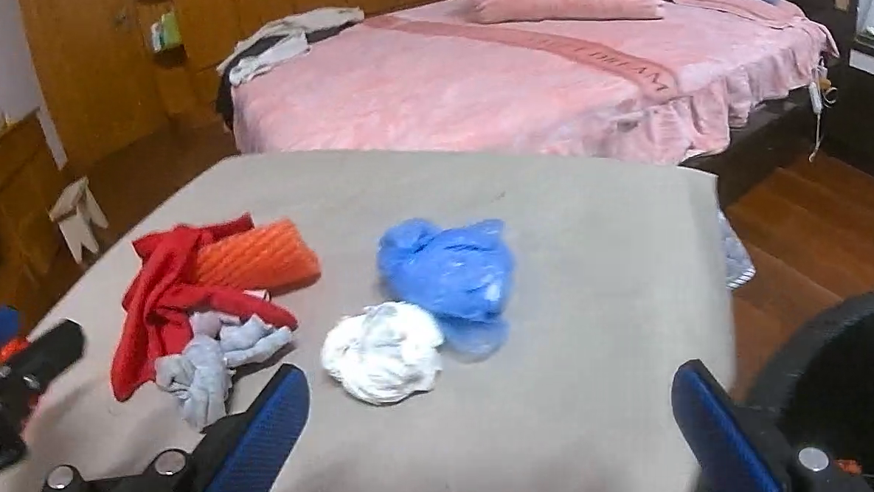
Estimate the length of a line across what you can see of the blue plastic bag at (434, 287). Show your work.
Real size ~ 6.9 cm
Opposite edges: (388, 287), (510, 289)
Size in the image = sqrt((510 - 388)**2 + (289 - 287)**2) = 122 px
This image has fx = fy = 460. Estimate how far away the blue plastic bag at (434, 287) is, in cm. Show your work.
Distance = focal length * real size / size in the image = 460 * 6.9 / 122 = 26.0 cm
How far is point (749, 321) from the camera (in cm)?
83.1
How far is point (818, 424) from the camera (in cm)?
18.2
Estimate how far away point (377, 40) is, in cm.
130.6
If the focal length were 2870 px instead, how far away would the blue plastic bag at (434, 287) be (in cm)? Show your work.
Distance = focal length * real size / size in the image = 2870 * 6.9 / 122 = 162.3 cm
